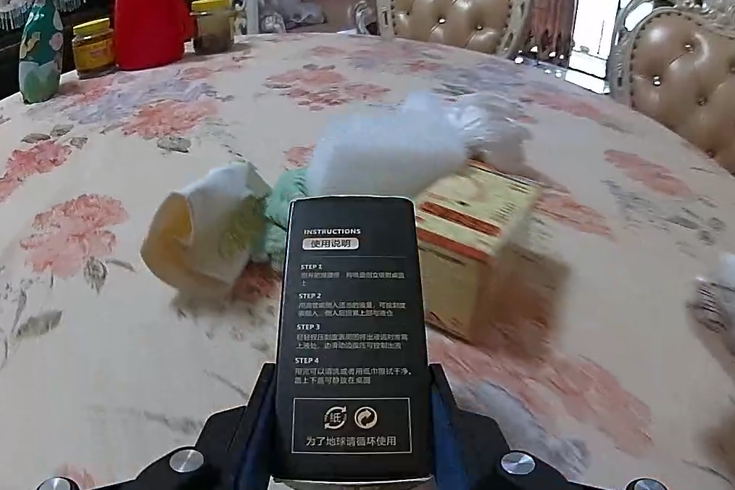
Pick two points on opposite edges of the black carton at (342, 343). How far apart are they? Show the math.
Real size ≈ 3.8 cm
Edges: (278, 345), (426, 342)
Size in the image = √((426 - 278)² + (345 - 342)²) = 148 px
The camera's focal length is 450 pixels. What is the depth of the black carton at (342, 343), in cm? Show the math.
Distance from the camera = focal length × real size / size in the image = 450 × 3.8 / 148 = 11.6 cm
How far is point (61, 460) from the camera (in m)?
0.15
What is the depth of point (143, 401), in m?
0.18
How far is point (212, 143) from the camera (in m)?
0.41
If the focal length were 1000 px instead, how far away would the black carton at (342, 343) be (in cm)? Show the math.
Distance from the camera = focal length × real size / size in the image = 1000 × 3.8 / 148 = 25.7 cm
